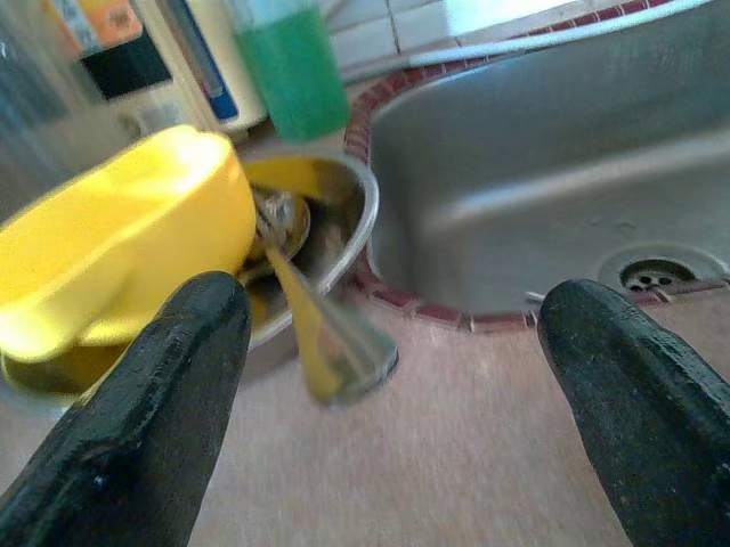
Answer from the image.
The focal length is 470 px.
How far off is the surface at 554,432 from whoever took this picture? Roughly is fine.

Approximately 0.12 metres.

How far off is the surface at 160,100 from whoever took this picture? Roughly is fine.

Approximately 0.33 metres.

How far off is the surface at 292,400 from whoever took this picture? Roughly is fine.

Approximately 0.15 metres.

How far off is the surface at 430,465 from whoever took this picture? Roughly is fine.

Approximately 0.12 metres.

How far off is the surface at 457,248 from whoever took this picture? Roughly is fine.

Approximately 0.43 metres.

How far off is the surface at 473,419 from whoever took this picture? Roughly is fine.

Approximately 0.13 metres.

